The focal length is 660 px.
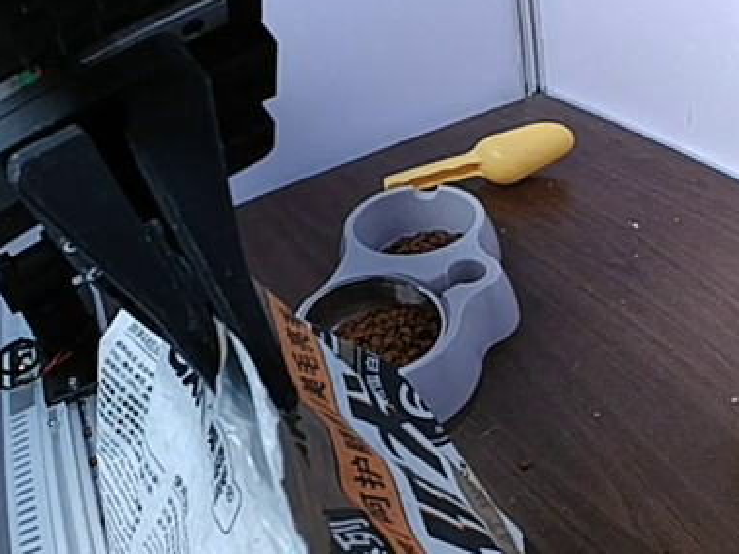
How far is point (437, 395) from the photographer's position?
0.49m

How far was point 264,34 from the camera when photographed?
0.17m

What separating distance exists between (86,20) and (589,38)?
0.89m

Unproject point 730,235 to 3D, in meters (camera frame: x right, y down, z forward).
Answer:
(0.377, -0.044, 0.622)

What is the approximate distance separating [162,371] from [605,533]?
30.8 centimetres

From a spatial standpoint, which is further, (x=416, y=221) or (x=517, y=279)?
(x=416, y=221)

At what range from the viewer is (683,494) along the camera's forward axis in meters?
0.40

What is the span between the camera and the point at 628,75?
83.9 cm

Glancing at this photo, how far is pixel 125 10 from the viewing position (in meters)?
0.14

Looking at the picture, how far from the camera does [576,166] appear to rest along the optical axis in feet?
2.57

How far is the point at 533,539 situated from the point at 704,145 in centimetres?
59.3

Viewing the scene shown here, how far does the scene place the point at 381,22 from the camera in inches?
34.55

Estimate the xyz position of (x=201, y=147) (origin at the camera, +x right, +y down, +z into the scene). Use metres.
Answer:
(-0.036, -0.028, 0.139)

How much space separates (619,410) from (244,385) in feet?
1.31

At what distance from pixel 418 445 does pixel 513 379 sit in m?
0.33

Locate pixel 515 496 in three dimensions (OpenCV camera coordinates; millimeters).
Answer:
(101, 148, 426)

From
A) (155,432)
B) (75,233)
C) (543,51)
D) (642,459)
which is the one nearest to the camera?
(75,233)

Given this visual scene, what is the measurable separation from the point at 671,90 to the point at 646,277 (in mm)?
335

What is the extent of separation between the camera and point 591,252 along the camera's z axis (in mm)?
634

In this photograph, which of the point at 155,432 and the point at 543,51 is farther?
the point at 543,51

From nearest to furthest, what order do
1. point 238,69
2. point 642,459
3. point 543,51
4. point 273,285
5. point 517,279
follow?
point 238,69
point 642,459
point 517,279
point 273,285
point 543,51

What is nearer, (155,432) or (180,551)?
(180,551)

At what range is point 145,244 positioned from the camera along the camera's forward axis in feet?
0.45
